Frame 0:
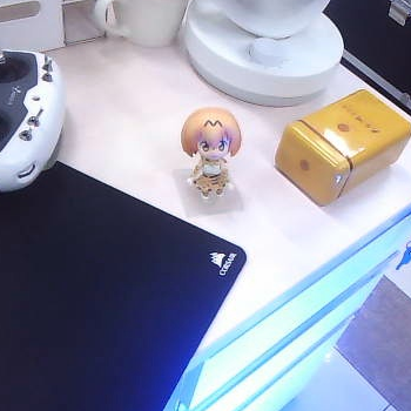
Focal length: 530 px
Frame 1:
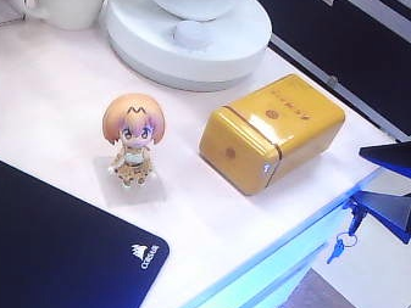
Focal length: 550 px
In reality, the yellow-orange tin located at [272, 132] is 9 cm wide.
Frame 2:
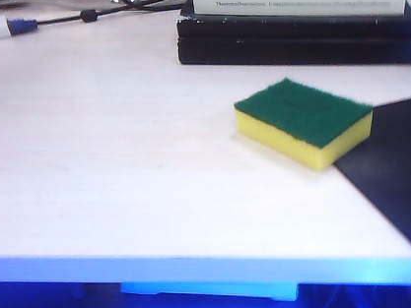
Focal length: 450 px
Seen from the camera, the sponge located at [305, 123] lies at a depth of 37 cm.
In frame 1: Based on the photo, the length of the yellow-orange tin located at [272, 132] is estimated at 15 cm.
